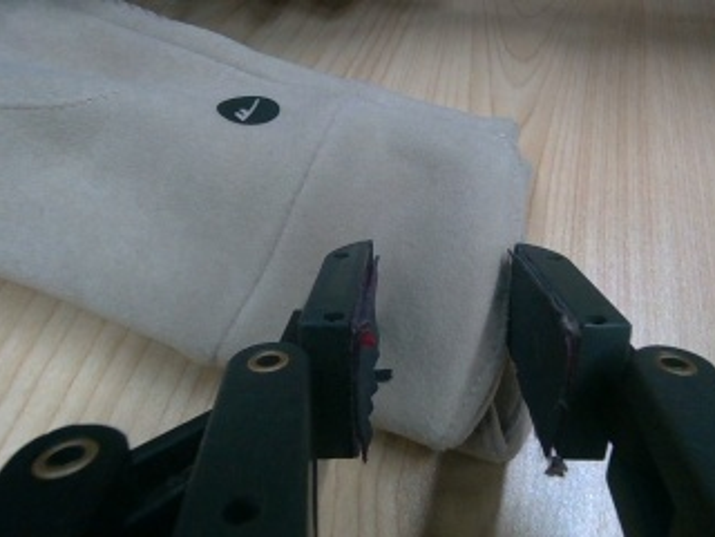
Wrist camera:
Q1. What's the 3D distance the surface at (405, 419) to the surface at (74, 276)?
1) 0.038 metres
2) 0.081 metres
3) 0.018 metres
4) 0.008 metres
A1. 2)

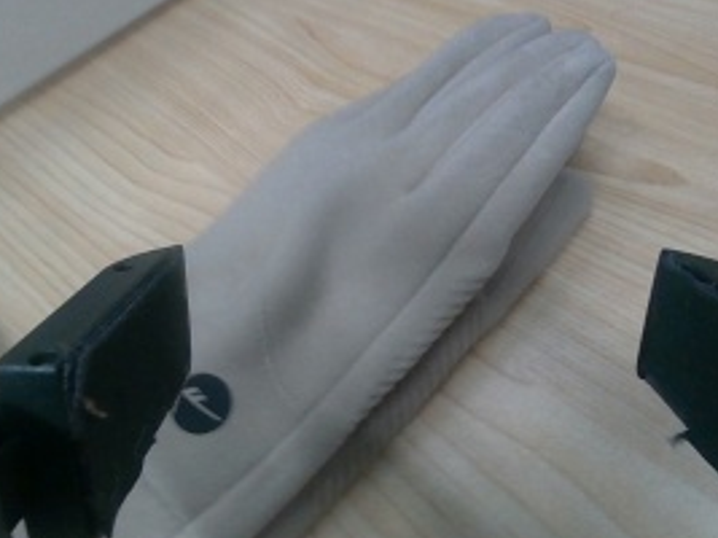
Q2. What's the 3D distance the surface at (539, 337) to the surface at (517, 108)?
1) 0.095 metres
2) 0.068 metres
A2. 2)

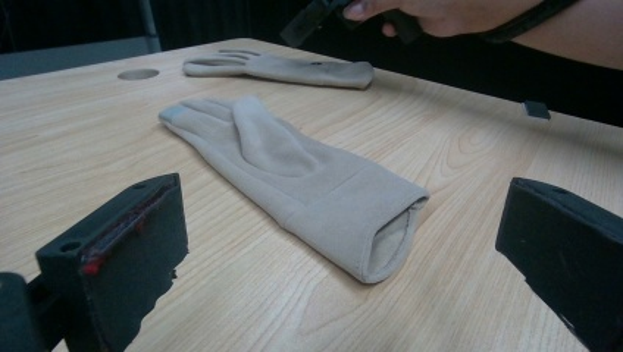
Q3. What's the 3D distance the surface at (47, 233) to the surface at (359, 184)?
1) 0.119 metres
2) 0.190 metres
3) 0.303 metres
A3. 2)

